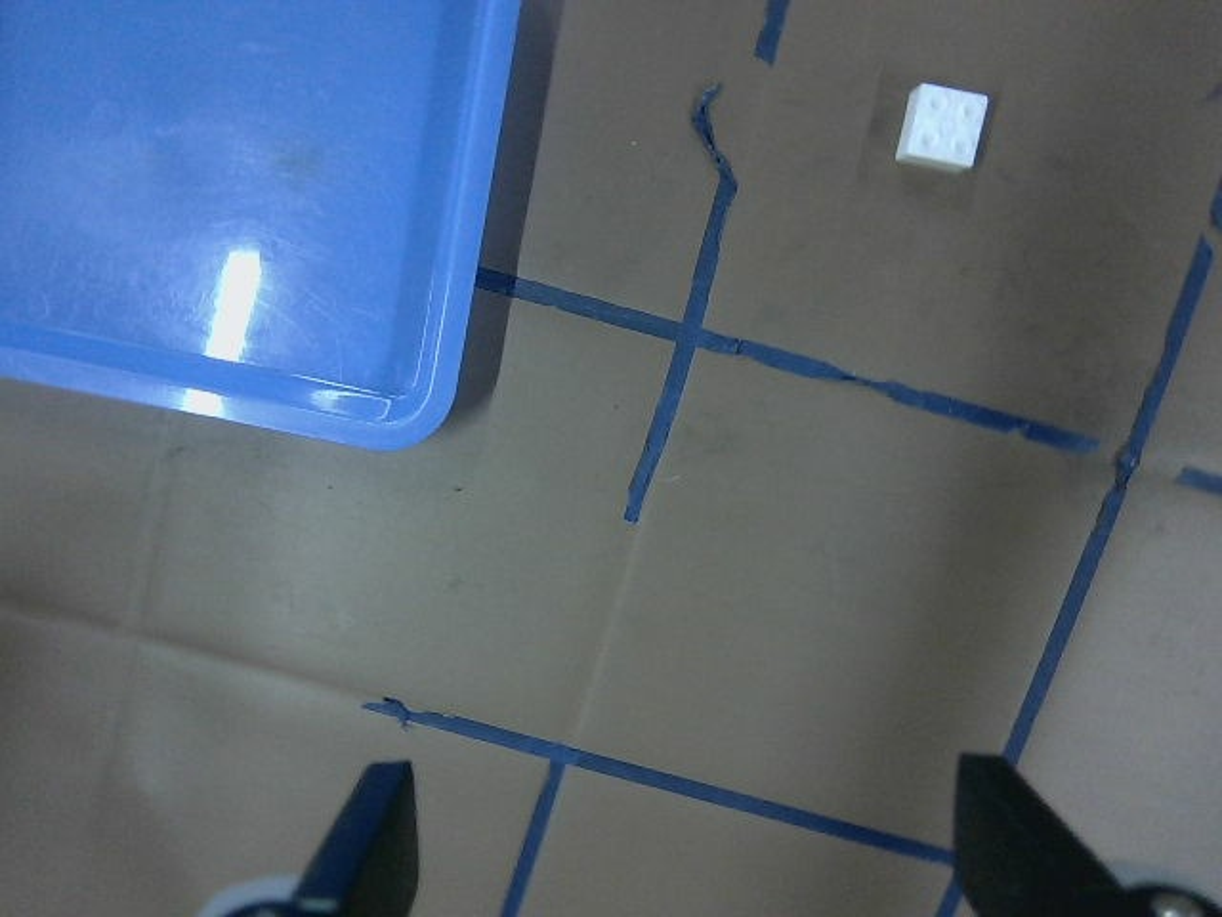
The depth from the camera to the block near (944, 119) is 0.407 m.
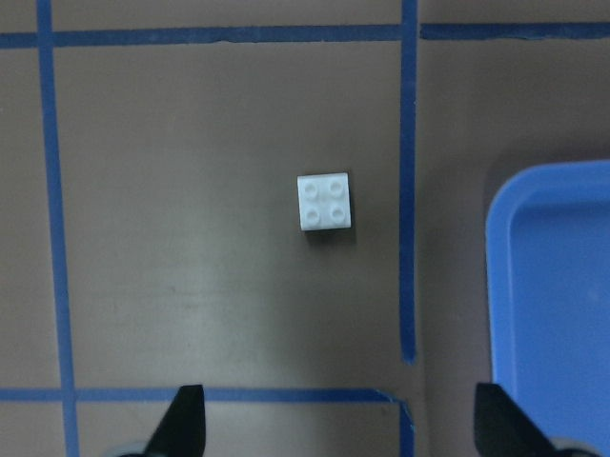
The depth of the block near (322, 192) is 0.278 m.
